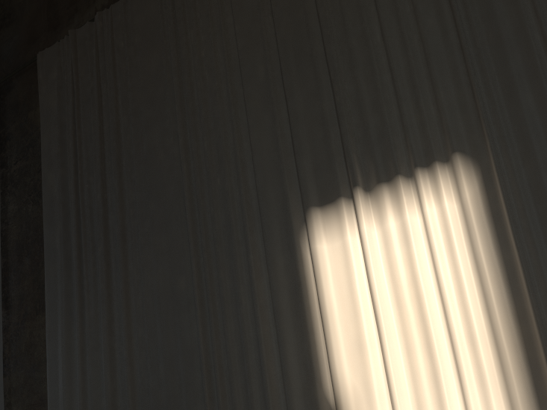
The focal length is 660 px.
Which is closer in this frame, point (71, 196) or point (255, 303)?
point (255, 303)

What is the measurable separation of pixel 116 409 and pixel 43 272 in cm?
266

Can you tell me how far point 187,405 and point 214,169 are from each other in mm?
2835

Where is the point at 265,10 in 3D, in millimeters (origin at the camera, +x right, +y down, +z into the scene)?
(-104, -2313, 8470)

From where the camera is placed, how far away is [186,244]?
26.1 feet

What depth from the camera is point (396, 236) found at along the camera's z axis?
6553mm

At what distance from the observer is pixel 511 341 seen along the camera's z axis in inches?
222

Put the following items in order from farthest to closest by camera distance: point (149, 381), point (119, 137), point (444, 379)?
point (119, 137) → point (149, 381) → point (444, 379)

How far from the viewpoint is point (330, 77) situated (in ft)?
25.2

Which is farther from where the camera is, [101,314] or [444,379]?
[101,314]

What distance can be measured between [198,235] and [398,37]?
3103mm

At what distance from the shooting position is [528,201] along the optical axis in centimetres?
602

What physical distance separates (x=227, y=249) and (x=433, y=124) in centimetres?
261

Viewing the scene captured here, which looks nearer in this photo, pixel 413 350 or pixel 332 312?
pixel 413 350

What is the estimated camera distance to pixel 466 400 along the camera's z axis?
5639 millimetres

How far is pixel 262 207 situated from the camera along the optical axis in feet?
24.5

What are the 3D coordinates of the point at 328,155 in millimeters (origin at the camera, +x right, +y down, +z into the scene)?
(592, -520, 7262)

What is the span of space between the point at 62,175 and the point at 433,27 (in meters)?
5.42

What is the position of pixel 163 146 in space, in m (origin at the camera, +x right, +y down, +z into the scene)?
(-1.42, -0.74, 8.64)

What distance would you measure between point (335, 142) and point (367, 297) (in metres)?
1.77

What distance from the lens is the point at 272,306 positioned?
7.11 metres

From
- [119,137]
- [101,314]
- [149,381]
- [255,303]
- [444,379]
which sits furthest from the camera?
[119,137]

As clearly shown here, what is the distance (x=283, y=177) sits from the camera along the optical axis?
745cm
